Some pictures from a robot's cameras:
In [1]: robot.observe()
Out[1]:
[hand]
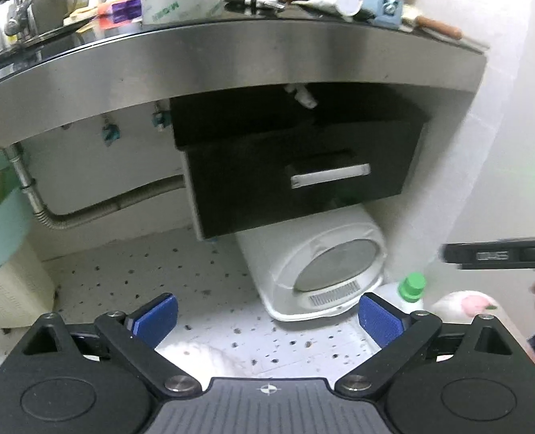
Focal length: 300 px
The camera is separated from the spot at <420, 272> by 65 cm.
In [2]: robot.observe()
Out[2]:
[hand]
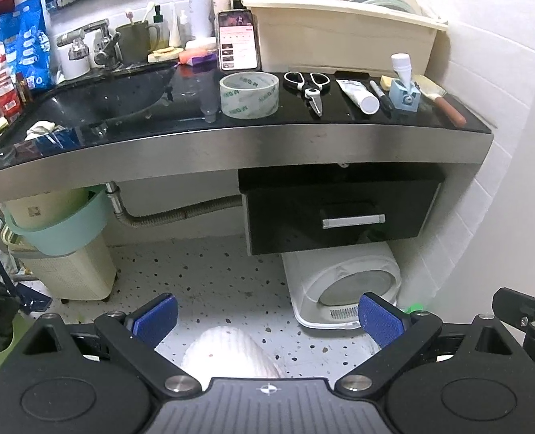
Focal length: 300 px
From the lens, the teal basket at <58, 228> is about 64 cm away.
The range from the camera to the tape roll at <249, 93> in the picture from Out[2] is 38 cm.
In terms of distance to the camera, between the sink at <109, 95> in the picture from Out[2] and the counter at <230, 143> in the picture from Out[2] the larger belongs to the sink.
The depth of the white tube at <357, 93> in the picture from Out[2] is 42 cm.
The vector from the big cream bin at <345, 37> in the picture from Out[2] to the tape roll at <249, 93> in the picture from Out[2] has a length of 28 cm.
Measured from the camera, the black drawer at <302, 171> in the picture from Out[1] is 46 cm away.
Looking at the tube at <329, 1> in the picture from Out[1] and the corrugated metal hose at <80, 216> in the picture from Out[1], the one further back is the corrugated metal hose.
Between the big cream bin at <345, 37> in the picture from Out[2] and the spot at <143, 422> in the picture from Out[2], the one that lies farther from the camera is the big cream bin at <345, 37> in the picture from Out[2].
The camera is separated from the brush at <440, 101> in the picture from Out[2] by 46 cm.
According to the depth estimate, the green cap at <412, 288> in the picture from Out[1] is 60 cm from the camera.
